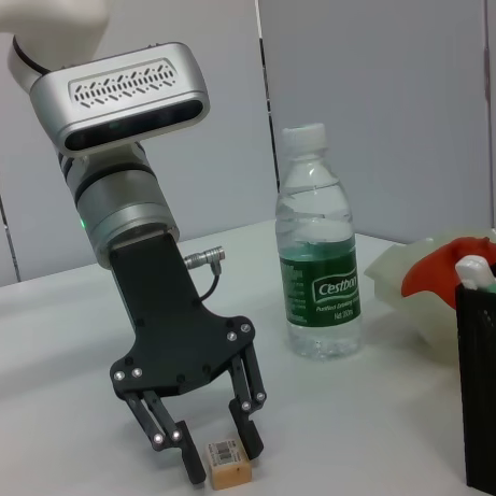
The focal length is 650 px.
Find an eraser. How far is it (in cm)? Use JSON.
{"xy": [229, 463], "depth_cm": 36.9}
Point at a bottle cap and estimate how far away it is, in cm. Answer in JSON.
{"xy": [308, 139], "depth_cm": 47.2}
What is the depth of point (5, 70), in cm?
83.4
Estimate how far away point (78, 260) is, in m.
0.924
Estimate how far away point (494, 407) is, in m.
0.314
